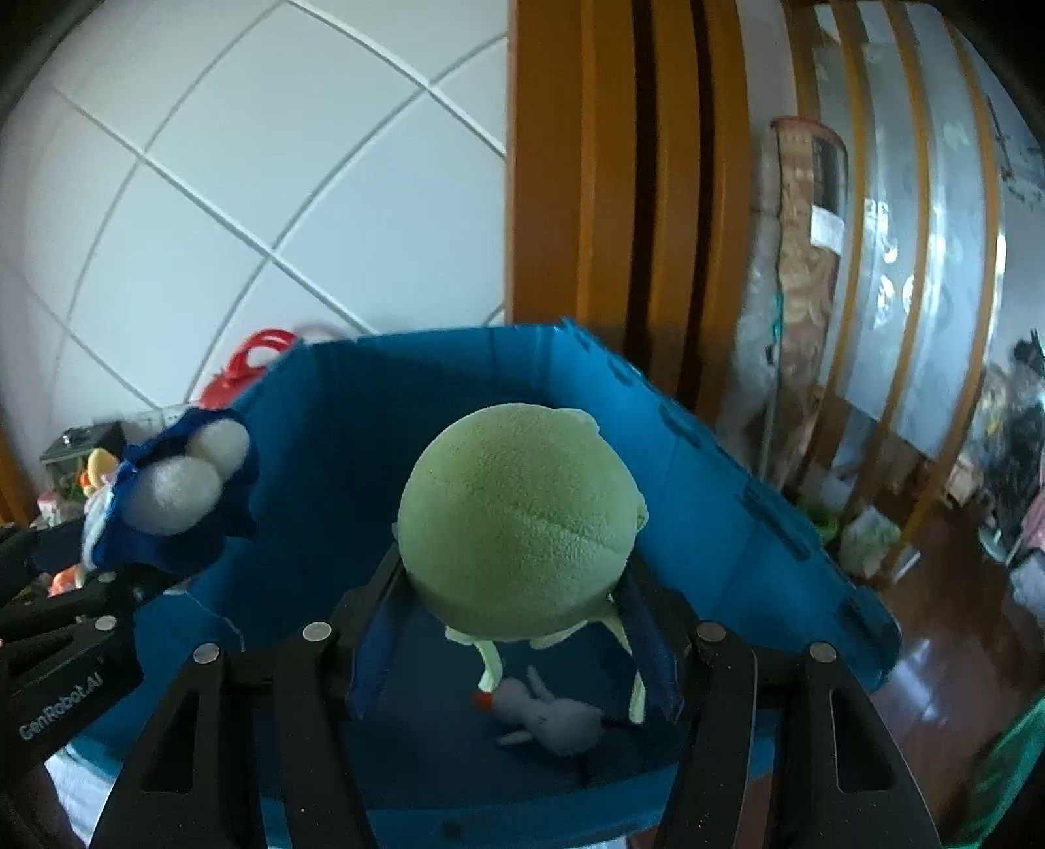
Hey, in this wrist-cam shot, is the red handbag down or up from the round green plush ball?

Up.

Suppose the blue crate @ (343,420) doesn't move. Would the round green plush ball have to travel farther from the camera or closer to the camera to reach it?

Farther.

To place the round green plush ball at the red handbag, which direction across the image would it travel, left or right?

Left.

If the red handbag were pushed to the round green plush ball, would it move closer to the viewer or farther from the viewer?

Closer.

In the wrist camera image, does the blue crate @ (343,420) need to be moved right or left to be at the round green plush ball?

Right.

Would a finger opening of 3 cm be too small for the round green plush ball?

Yes.

